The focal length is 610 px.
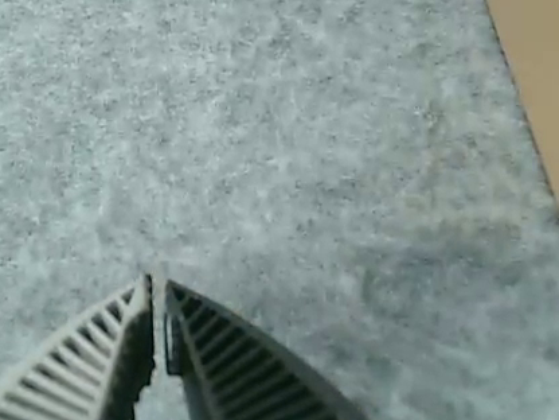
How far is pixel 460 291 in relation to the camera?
16.9 cm

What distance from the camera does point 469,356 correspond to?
16.3 centimetres

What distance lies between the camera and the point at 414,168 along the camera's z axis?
181 mm

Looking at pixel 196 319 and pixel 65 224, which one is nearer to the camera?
pixel 196 319

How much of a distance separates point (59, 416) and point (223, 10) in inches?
5.69

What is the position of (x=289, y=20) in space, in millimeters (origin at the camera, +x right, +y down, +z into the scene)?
(3, -60, 193)

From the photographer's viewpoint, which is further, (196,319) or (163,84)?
(163,84)

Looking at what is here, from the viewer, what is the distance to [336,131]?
180 mm

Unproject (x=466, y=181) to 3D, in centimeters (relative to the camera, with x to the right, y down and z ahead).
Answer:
(5.4, -0.8, 18.3)

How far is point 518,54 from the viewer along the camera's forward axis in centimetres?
20.0

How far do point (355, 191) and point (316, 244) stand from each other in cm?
2.0

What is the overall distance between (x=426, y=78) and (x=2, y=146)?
0.433ft

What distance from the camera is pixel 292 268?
0.540 feet

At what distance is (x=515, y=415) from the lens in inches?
6.22

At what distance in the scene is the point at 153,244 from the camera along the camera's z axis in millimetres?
165

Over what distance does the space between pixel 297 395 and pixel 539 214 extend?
0.382 ft

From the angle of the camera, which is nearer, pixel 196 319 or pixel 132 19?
pixel 196 319

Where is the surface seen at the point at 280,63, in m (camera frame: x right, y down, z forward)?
(0.000, -0.045, 0.187)

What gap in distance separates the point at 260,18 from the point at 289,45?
1.4cm

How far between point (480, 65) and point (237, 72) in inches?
3.08

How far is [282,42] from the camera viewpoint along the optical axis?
0.190m
